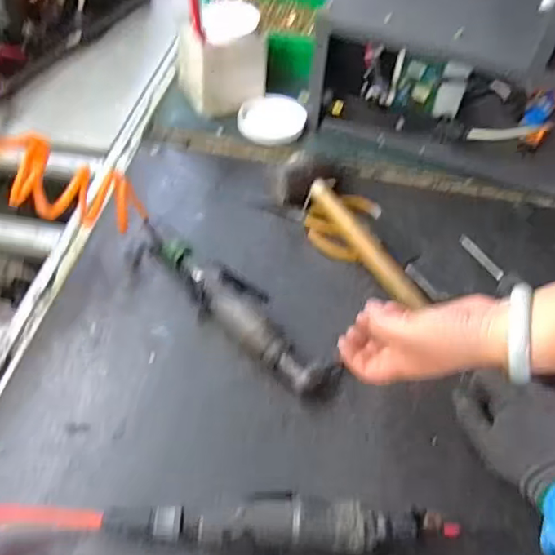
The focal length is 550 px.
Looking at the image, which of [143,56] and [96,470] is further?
[143,56]

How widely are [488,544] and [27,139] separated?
0.579 metres

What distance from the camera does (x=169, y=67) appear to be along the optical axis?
3.079 feet

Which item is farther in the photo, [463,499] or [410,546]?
[463,499]

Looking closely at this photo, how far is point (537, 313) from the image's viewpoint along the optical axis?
38.9 cm

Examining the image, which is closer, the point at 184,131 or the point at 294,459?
the point at 294,459

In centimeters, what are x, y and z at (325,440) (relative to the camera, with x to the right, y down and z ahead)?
(4.6, 15.7, 52.9)

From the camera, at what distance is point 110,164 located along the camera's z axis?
30.70 inches

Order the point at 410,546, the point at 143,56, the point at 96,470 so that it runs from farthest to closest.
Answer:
1. the point at 143,56
2. the point at 96,470
3. the point at 410,546

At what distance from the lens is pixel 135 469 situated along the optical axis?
507 mm

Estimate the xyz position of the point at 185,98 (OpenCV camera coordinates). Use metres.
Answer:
(-0.141, -0.275, 0.845)

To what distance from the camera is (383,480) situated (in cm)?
51.4

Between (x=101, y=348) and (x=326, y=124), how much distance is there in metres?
0.463

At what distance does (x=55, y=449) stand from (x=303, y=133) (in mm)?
538

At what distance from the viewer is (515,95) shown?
2.485 feet

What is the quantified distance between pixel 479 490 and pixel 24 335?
1.612ft

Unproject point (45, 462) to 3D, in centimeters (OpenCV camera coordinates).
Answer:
(-20.7, 16.5, 49.9)

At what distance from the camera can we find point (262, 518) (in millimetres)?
445

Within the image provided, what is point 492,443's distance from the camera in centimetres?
51.1

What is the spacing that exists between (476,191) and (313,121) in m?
0.260

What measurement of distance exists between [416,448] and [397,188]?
381mm

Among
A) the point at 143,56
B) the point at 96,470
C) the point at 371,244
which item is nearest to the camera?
the point at 96,470

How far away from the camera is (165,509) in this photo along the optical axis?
45.0 cm
